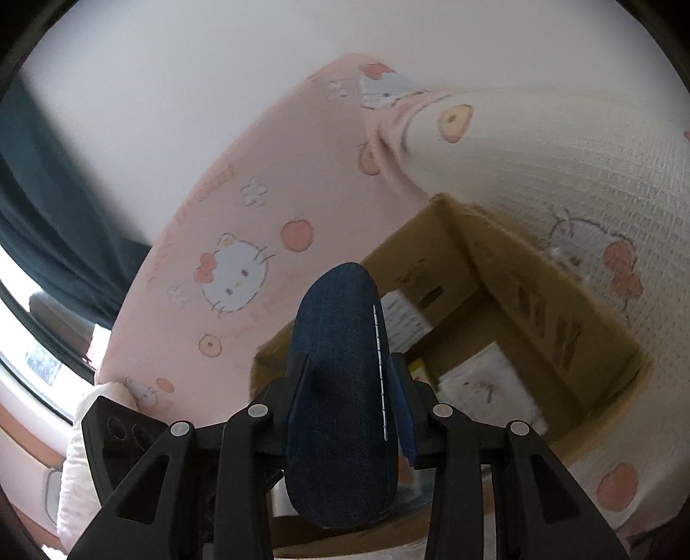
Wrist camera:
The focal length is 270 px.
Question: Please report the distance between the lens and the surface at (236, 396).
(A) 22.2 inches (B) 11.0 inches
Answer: A

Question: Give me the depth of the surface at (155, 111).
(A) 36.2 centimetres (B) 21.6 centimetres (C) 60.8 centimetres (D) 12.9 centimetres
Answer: A

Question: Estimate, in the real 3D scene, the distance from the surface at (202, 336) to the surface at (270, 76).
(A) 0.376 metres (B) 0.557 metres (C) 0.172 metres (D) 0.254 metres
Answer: B

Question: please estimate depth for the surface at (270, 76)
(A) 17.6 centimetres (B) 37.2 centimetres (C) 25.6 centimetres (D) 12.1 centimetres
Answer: B

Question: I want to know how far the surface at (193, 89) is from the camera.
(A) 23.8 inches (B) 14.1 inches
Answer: B

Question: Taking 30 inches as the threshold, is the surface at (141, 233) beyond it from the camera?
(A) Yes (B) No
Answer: B

